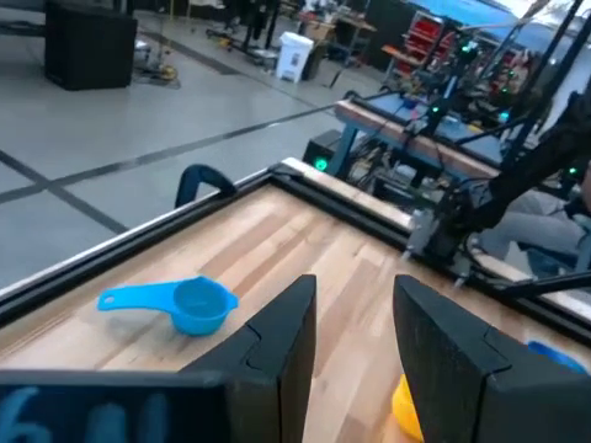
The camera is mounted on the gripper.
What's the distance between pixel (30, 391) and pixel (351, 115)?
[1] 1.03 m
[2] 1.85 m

[2] 1.85 m

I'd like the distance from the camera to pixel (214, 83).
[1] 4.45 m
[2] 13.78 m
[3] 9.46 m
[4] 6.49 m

[1] 4.45 m

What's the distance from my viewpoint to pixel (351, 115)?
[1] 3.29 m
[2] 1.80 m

[2] 1.80 m

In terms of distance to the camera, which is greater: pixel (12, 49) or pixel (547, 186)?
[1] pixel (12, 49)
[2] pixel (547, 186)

[1] pixel (12, 49)

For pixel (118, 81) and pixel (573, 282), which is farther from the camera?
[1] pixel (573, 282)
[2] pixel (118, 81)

[2] pixel (118, 81)

